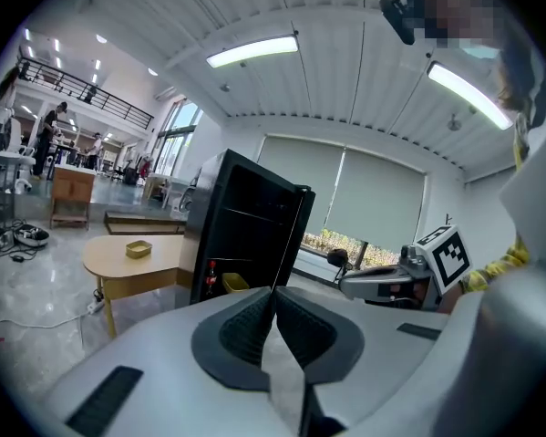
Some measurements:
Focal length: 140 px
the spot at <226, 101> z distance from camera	239 centimetres
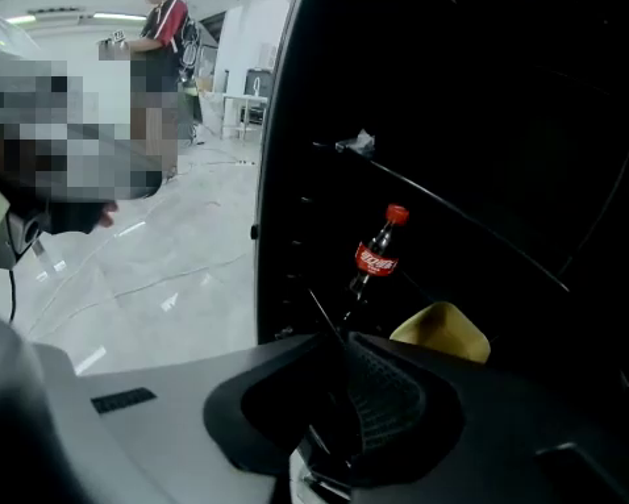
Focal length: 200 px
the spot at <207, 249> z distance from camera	102 centimetres
